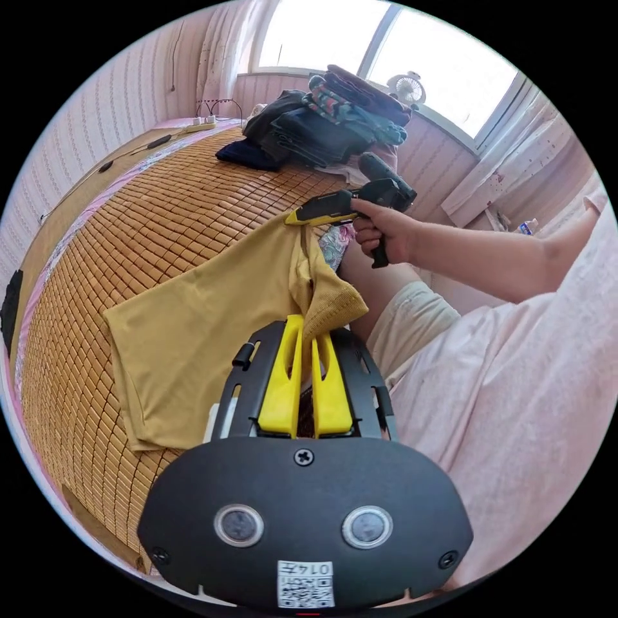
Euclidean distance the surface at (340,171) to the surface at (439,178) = 40 in
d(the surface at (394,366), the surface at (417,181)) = 57 in
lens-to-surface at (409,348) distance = 10 in
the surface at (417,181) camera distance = 39 in
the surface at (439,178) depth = 34 in
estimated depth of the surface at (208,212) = 14 in
